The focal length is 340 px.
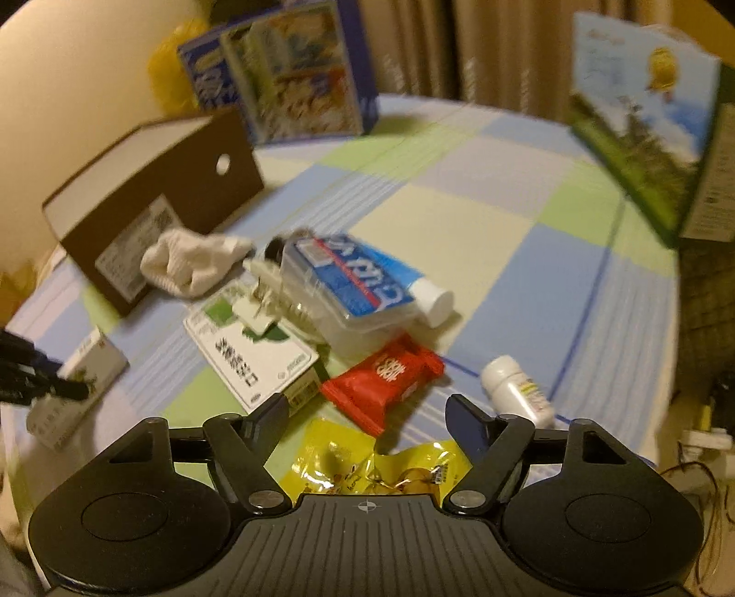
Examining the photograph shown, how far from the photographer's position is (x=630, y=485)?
5.0cm

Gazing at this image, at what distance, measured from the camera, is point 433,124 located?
1.511 feet

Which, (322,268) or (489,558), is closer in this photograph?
(489,558)

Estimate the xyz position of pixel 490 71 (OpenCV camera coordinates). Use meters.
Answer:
(0.511, -1.027, 1.102)

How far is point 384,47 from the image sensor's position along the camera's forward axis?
128.3cm

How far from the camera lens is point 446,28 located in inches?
41.24

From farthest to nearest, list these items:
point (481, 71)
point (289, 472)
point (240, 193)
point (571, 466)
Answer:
point (481, 71) → point (240, 193) → point (289, 472) → point (571, 466)

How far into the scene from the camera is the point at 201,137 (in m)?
0.30

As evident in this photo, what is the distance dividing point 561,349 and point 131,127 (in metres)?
2.00

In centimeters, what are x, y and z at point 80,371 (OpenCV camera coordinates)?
(-24.9, 4.7, 21.6)

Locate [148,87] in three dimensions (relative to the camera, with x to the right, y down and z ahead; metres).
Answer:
(-1.139, -1.189, 1.196)

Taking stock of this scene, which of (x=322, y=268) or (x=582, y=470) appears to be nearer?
(x=582, y=470)

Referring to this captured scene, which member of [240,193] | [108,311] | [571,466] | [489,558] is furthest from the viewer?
[240,193]

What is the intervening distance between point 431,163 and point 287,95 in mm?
241

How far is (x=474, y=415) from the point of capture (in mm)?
106

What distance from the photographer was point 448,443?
0.17m

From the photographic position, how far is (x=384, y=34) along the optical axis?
1219mm

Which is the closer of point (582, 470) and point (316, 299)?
point (582, 470)

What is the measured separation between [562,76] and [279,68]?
1.19m

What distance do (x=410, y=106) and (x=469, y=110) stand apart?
0.11 metres

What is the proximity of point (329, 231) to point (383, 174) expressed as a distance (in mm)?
115

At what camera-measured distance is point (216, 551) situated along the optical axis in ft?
0.13

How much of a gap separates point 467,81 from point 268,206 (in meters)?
1.30
